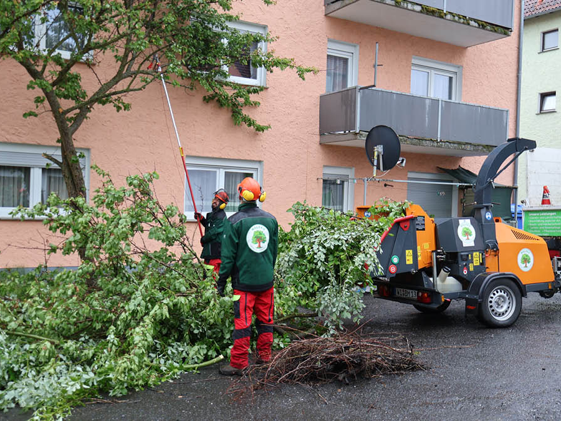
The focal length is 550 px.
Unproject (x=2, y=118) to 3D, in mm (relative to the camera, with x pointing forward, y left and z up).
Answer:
(9172, 4747, 1565)

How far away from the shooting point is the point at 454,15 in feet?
44.4

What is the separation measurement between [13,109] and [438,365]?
7859 millimetres

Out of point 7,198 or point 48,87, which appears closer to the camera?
point 48,87

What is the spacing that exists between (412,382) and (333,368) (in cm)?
75

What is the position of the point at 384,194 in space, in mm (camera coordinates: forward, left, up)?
(13981, -2579, 389)

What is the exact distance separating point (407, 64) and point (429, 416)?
1140cm

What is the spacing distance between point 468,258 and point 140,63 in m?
5.97

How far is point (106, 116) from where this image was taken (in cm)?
1008

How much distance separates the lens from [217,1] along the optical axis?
958cm

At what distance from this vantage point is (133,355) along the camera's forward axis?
4.75 m

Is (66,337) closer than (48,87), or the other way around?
(66,337)

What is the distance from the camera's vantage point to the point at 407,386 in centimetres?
516

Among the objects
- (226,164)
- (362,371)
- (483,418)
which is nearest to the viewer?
(483,418)

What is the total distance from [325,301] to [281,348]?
0.74m

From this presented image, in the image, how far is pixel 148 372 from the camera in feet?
16.2

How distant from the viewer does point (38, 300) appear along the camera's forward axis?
17.8 feet

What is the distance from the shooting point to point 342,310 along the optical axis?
634cm

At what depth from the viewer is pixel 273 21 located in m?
12.0

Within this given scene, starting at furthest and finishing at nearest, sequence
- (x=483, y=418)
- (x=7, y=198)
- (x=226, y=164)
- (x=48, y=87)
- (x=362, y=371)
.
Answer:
(x=226, y=164) → (x=7, y=198) → (x=48, y=87) → (x=362, y=371) → (x=483, y=418)

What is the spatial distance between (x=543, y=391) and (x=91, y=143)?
8.08 meters

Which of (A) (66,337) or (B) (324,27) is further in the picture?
(B) (324,27)

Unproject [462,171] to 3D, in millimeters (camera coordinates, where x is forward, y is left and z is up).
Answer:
(15042, -4837, 1045)
